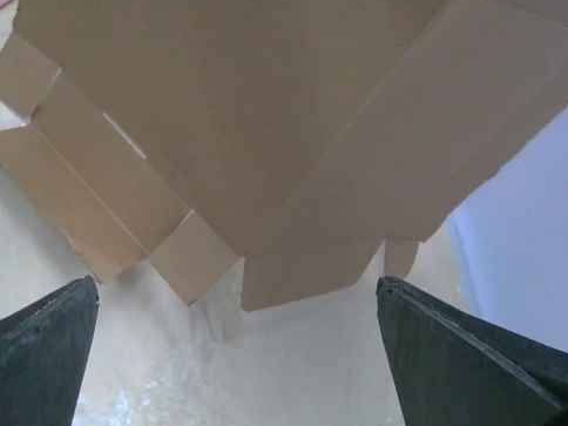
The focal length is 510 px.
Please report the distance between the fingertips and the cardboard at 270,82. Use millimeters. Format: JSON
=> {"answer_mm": 204}
